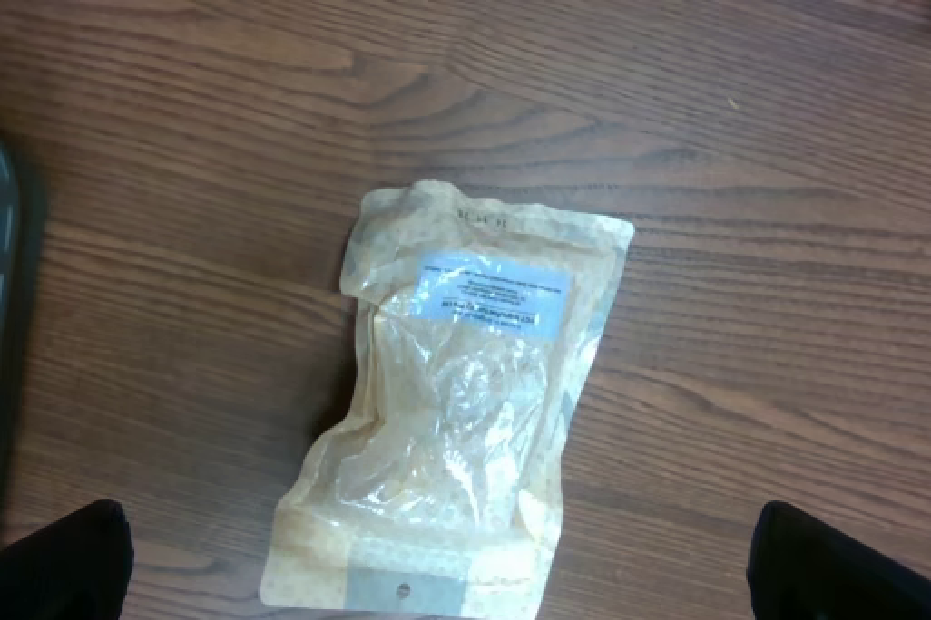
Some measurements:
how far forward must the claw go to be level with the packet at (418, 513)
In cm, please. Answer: Roughly 15.2 cm.
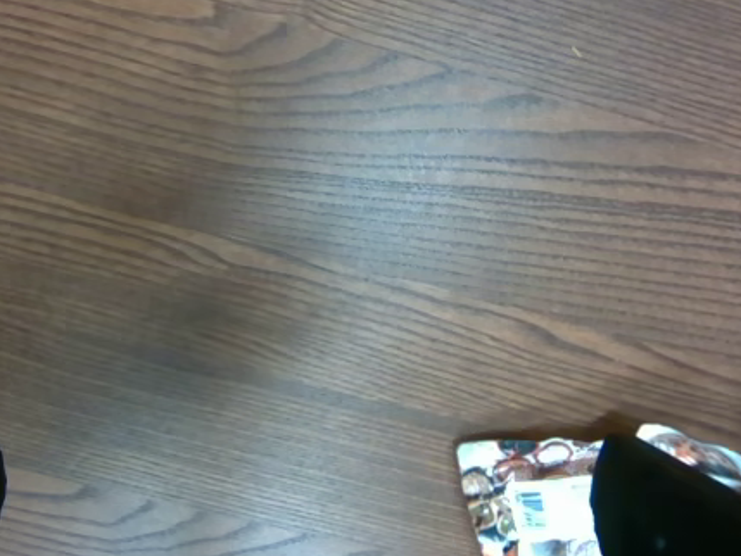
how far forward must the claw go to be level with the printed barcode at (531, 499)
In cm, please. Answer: Roughly 17.3 cm.
